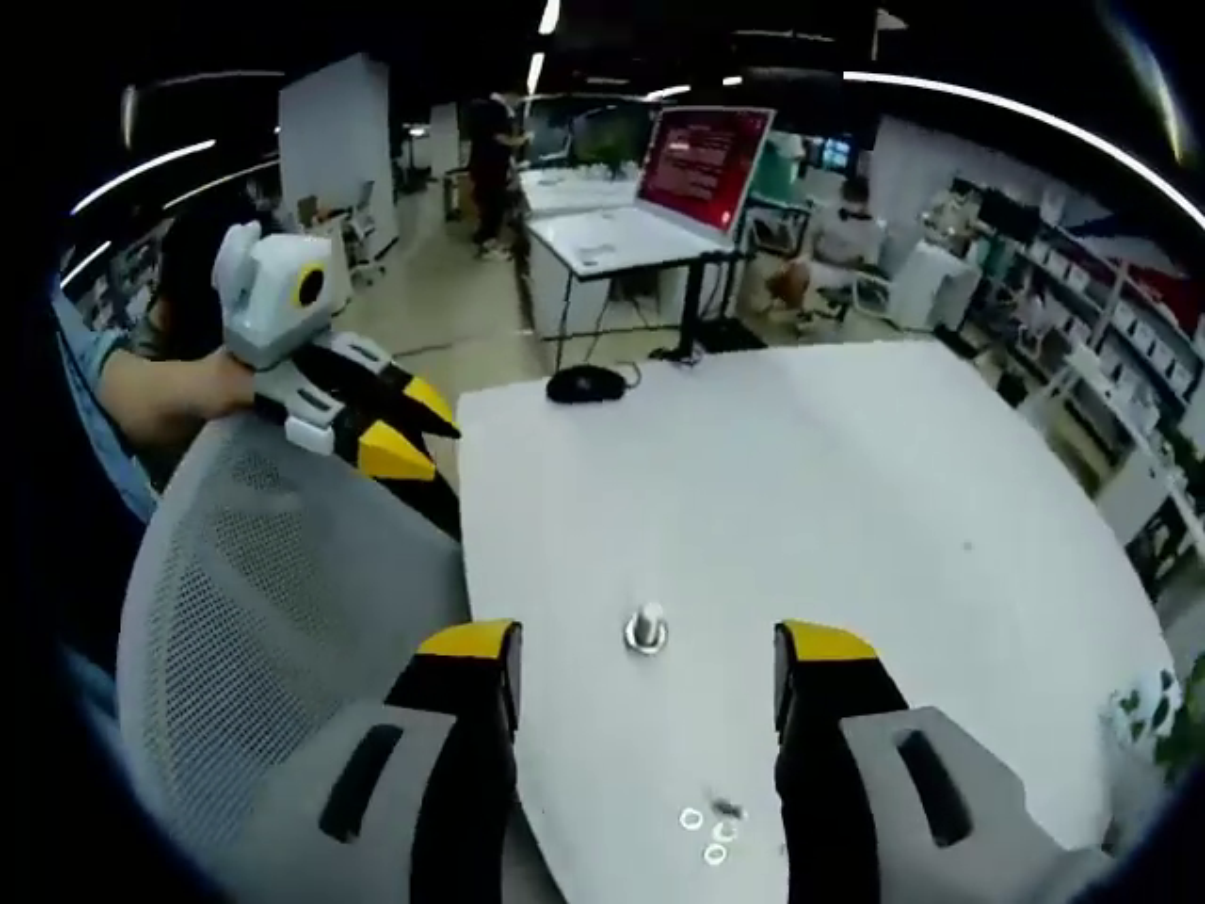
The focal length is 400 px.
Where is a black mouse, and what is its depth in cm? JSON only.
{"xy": [575, 385], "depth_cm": 56.3}
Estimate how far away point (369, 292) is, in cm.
333.3
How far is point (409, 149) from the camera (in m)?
3.56
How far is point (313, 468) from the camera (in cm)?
23.1
